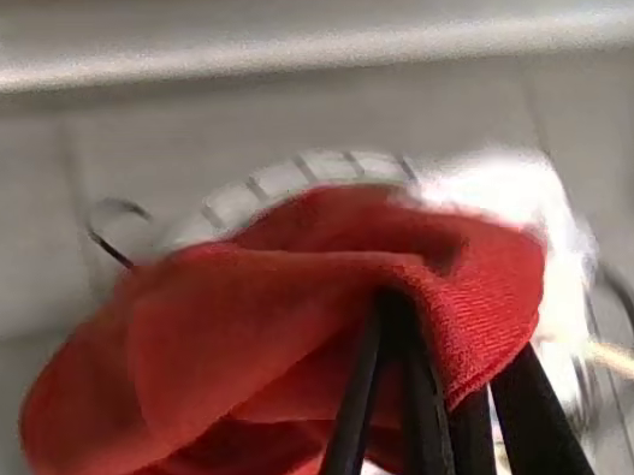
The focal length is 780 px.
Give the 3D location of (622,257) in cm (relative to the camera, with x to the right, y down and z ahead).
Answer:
(42.8, 2.8, 107.6)

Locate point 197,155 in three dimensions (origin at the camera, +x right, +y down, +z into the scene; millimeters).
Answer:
(-140, -96, 970)

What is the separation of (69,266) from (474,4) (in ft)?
1.81

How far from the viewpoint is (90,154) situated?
94.1cm

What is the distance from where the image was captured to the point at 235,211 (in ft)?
1.99

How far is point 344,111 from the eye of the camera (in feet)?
3.39

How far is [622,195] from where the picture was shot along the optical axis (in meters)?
1.10

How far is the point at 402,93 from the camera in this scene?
1.06 m

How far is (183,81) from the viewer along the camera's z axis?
0.95 metres

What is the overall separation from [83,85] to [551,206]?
1.760 ft

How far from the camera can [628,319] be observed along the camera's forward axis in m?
1.05

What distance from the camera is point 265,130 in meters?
1.00
